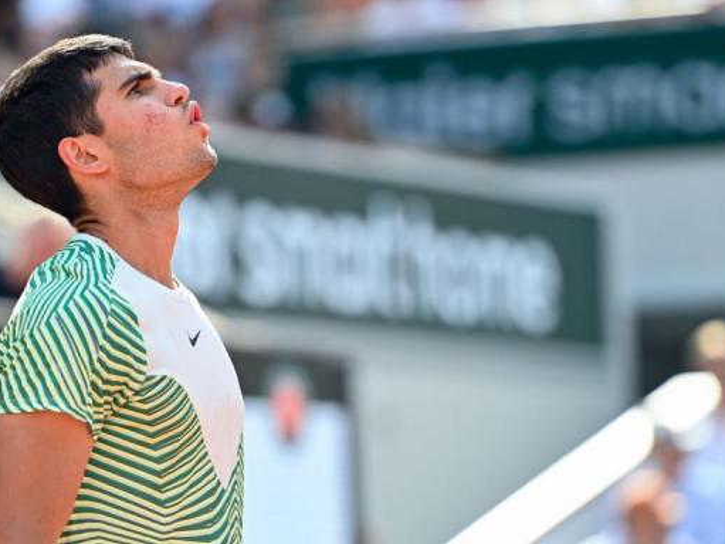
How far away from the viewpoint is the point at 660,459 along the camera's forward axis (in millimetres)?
12295

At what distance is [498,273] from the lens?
671 inches

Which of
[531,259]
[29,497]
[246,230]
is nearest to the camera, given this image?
[29,497]

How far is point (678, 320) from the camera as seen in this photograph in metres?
19.7

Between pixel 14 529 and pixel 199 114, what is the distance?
2.32 feet

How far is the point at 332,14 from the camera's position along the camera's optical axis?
762 inches

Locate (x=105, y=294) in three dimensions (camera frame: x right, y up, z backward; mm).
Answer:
(-353, -31, -3367)

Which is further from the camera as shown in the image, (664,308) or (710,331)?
(664,308)

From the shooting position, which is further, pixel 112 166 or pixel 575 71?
pixel 575 71

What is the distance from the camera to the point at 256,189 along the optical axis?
49.3 ft

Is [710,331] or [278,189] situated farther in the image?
[278,189]

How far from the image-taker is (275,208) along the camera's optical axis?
15.2 m

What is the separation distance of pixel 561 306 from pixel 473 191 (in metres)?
1.31

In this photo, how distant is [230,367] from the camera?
357 centimetres

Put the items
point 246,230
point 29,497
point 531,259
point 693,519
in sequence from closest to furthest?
point 29,497 < point 693,519 < point 246,230 < point 531,259

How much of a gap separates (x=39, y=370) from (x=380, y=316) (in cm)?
1284

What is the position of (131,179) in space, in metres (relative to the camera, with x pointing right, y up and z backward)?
(-0.34, 0.13, -3.56)

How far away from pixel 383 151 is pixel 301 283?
1985 millimetres

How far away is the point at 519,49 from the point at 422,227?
3055mm

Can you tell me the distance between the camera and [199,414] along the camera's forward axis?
3439mm

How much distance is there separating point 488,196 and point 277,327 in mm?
2686

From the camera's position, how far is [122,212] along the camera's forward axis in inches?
140

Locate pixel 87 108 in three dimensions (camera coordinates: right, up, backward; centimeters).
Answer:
(-40, 23, -352)
